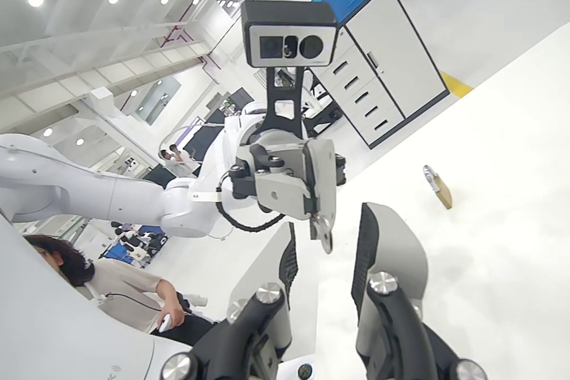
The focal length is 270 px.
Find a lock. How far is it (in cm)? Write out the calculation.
Position in the image: (436, 185)
Edge pixels: (424, 165), (452, 206)
Size in the image = √((452 − 424)² + (206 − 165)²) = 50 px
True size ≈ 6.7 cm
Distance from the camera = focal length × true size ÷ size in the image = 270 × 6.7 ÷ 50 = 36.2 cm
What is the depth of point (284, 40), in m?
0.192
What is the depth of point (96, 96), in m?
4.250
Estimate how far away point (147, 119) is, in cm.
556.7
